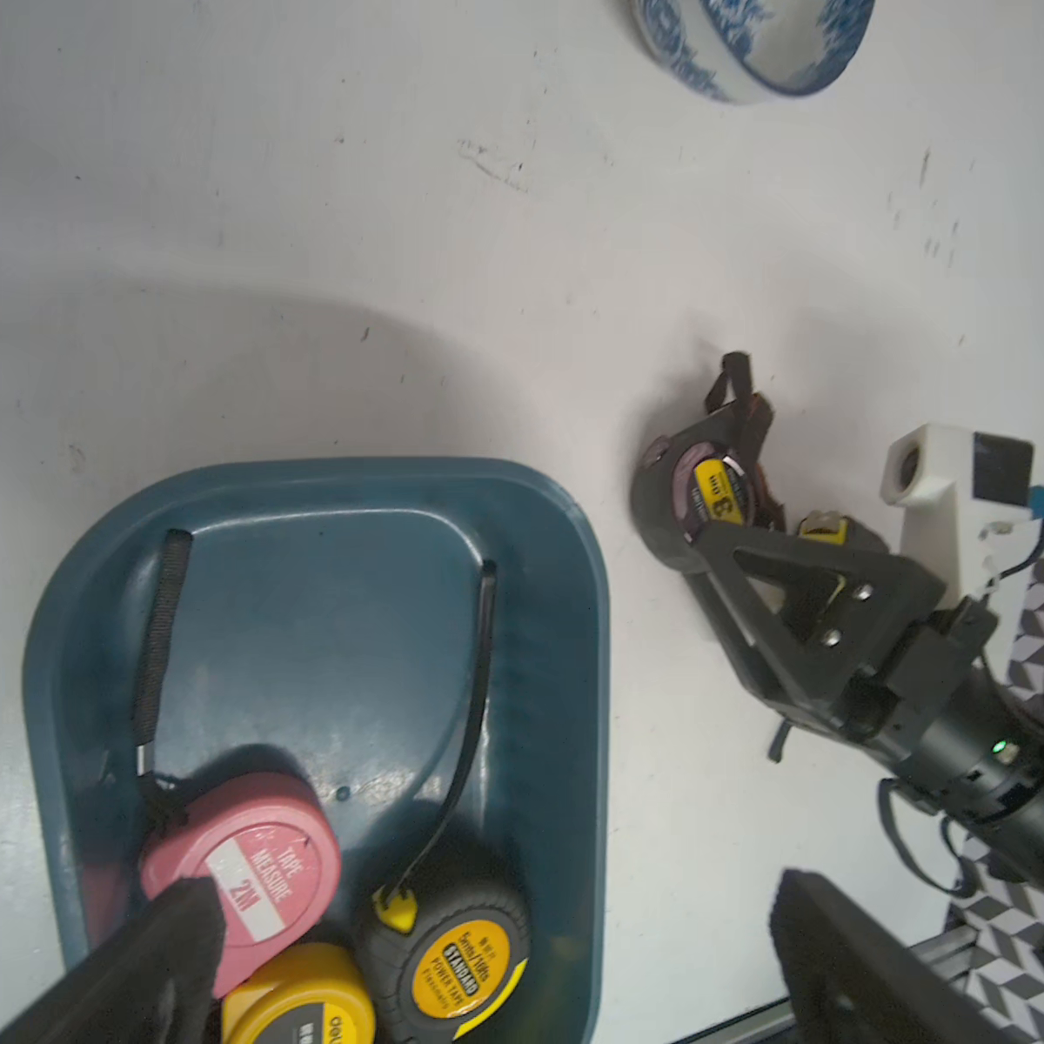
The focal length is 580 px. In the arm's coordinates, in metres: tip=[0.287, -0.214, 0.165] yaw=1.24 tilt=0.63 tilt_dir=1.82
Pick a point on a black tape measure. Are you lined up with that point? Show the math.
Black tape measure: at (445, 922)
Where the gripper would land if lowered vertically: (253, 644)
Gap right in the image: about 0.055 m
Gap up in the image: about -0.098 m
Image right, in the arm's axes = (cos(yaw), sin(yaw)) = (cos(1.24), sin(1.24)) = (0.325, 0.946)
Image up, in the arm's axes = (-sin(yaw), cos(yaw)) = (-0.946, 0.325)
Move = gap right * image right + gap up * image up = 0.055 * (0.325, 0.946) + (-0.098) * (-0.946, 0.325) = (0.111, 0.020) m
New position = tip + move = (0.287, -0.214) + (0.111, 0.020) = (0.398, -0.194) m
Distance to move = sqrt(0.111^2 + 0.020^2) = 0.113 m
Lined up (within 0.02 m)? 0.113 >= 0.02, so no
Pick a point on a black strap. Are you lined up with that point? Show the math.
Black strap: at (485, 578)
Where the gripper would land if lowered vertically: (253, 644)
Gap right in the image: about 0.090 m
Gap up in the image: about 0.018 m
Image right, in the arm's axes = (cos(yaw), sin(yaw)) = (cos(1.24), sin(1.24)) = (0.325, 0.946)
Image up, in the arm's axes = (-sin(yaw), cos(yaw)) = (-0.946, 0.325)
Move = gap right * image right + gap up * image up = 0.090 * (0.325, 0.946) + 0.018 * (-0.946, 0.325) = (0.012, 0.091) m
New position = tip + move = (0.287, -0.214) + (0.012, 0.091) = (0.299, -0.123) m
Distance to move = sqrt(0.012^2 + 0.091^2) = 0.092 m
Lined up (within 0.02 m)? 0.092 >= 0.02, so no
